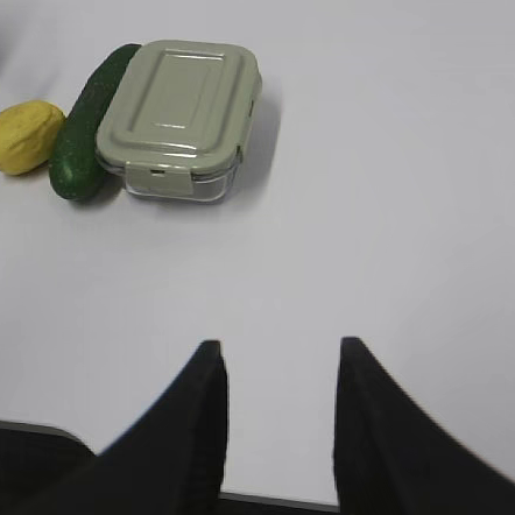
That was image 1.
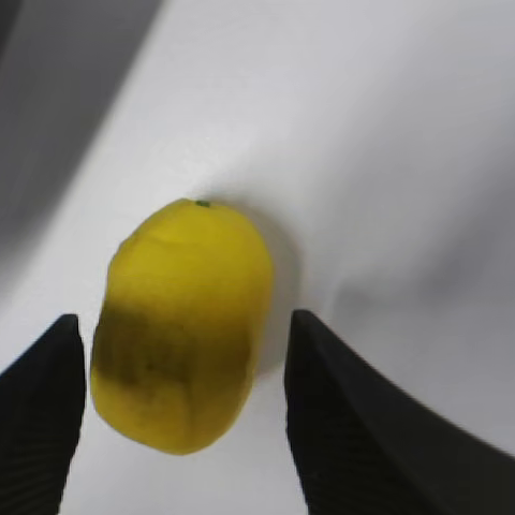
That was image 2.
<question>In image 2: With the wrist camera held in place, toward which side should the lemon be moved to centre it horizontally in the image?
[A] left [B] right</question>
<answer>B</answer>
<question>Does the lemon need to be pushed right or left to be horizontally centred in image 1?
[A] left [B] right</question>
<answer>B</answer>
